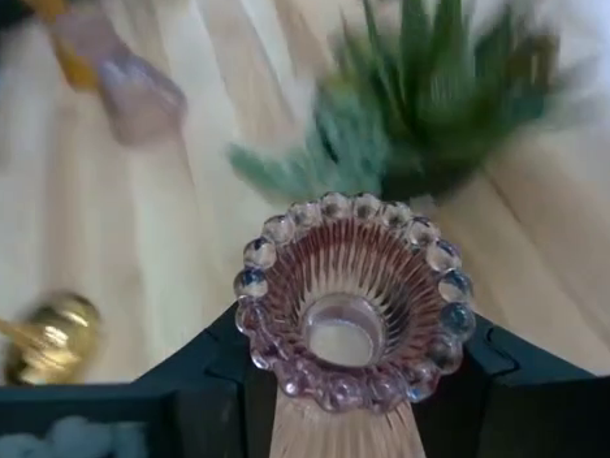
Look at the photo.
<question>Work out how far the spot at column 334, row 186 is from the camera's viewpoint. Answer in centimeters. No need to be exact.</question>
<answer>Estimated at 22 cm.</answer>
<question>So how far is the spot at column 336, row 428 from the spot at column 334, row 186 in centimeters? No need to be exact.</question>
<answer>That's roughly 12 cm.</answer>
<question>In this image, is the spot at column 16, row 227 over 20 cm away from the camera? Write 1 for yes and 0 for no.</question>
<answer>1</answer>
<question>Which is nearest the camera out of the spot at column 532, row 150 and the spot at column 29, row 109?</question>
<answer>The spot at column 532, row 150 is the nearer one.</answer>
